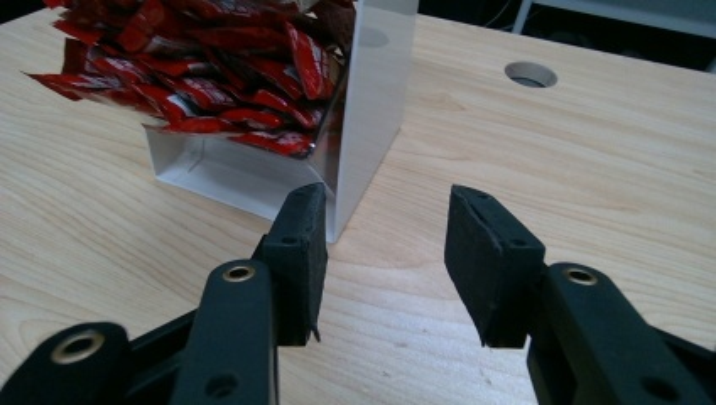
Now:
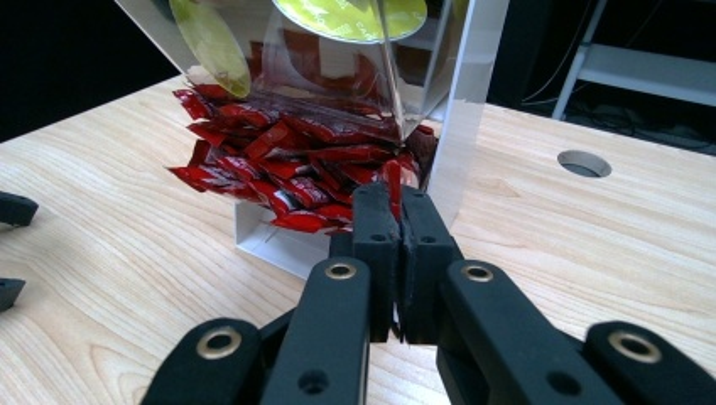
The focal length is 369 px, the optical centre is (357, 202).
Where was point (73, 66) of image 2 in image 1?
out of view
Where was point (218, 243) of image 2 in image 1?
[135, 176]
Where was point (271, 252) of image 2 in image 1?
[195, 181]
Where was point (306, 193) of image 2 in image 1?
[203, 93]
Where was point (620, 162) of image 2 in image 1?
[566, 72]
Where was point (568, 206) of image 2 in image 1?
[513, 117]
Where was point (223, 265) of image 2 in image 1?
[142, 199]
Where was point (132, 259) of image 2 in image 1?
[32, 200]
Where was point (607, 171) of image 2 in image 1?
[553, 81]
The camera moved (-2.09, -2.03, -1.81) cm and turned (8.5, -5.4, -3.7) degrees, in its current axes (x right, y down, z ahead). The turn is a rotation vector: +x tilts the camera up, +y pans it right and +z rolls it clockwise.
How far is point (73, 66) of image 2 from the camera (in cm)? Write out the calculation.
Match in image 1: out of view, so can't triangulate
Estimated depth ≈ 94.1 cm
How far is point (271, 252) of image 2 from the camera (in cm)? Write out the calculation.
Match in image 1: (195, 181)
Lens distortion: small
Without the rotation = (195, 181) rotated by (-8.5, 5.4, 3.7) degrees = (235, 227)
Shift in x = 235 - 271 = -36 px
Pixels from centre = 235 - 357 = -122 px
Depth = (focal length · move right - pixels from centre · move ahead) / shift = (369 · (-2.09) - (-122) · (-1.81)) / (-36) = (-771.21 - 220.82) / (-36) = -992.03 / (-36) = 27.6 cm
